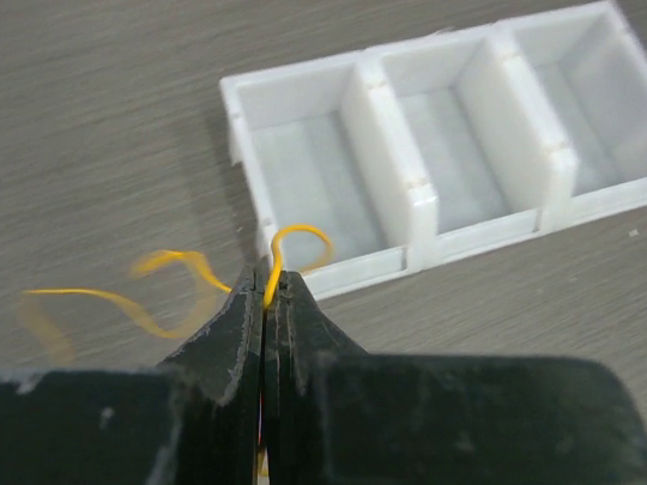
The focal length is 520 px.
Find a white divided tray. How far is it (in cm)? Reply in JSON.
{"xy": [446, 144], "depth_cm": 48.9}
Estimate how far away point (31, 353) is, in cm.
40.3
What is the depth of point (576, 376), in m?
0.034
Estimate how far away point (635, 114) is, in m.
0.456
